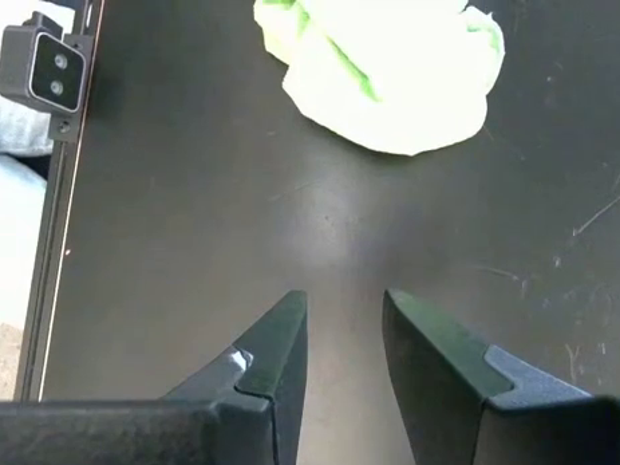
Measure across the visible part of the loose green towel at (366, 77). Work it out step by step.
Physical size ≈ 13.3 cm
Edges: (284, 77), (497, 77)
Size in the image = 497 − 284 = 213 px
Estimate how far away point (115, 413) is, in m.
0.034
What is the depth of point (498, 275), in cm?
28.0
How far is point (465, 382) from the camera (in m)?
0.064
